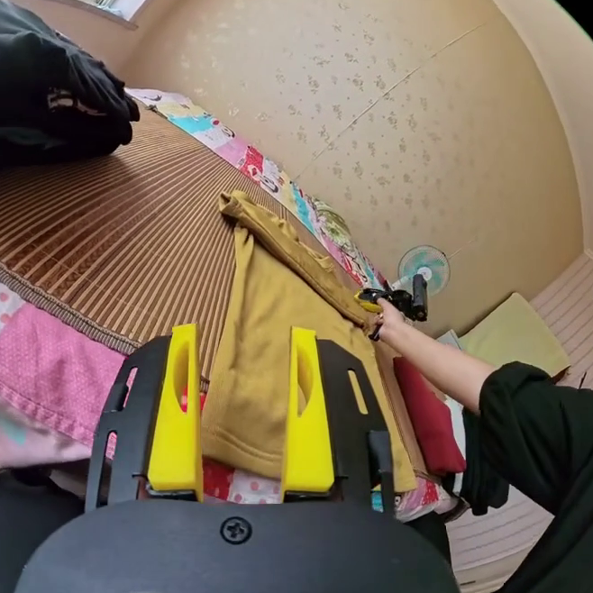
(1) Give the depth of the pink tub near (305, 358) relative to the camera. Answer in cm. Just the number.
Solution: No pink tub visible
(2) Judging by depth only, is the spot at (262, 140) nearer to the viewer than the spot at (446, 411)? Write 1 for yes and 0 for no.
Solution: 0
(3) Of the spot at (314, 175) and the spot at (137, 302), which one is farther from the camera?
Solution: spot at (314, 175)
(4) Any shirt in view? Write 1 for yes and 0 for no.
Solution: 1
